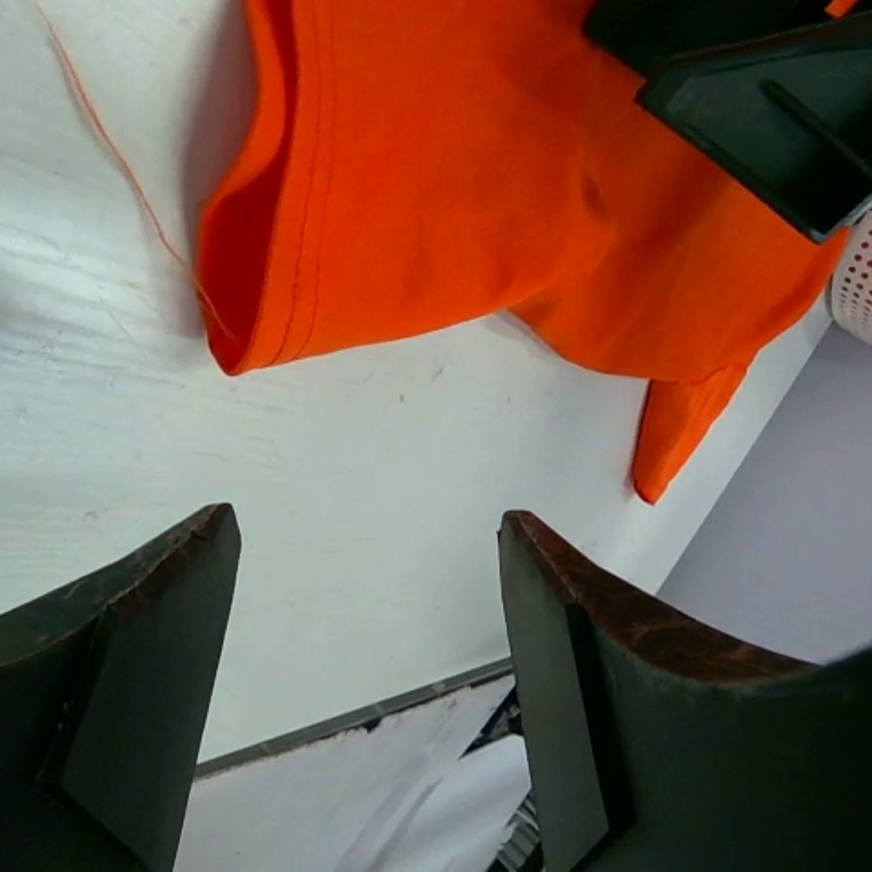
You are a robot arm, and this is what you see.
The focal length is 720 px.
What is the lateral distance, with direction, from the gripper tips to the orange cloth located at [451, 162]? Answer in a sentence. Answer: The off-center distance of the orange cloth located at [451, 162] from the gripper centerline is 2.3 centimetres to the right.
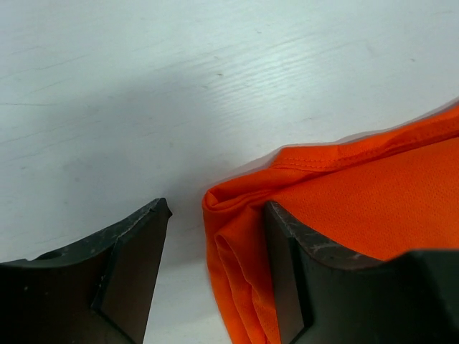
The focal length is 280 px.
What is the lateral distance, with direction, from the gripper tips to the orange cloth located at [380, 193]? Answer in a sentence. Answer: The off-center distance of the orange cloth from the gripper centerline is 8.6 centimetres to the right.
